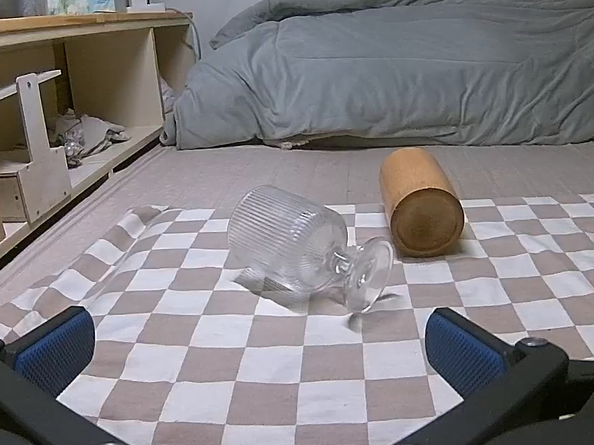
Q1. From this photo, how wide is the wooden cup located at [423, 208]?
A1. 6.5 centimetres

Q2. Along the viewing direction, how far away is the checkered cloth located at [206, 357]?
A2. About 33.8 centimetres from the camera.

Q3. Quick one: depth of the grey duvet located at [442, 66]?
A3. 110.1 centimetres, roughly.

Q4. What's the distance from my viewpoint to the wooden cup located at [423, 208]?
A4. 43.6 centimetres from the camera.

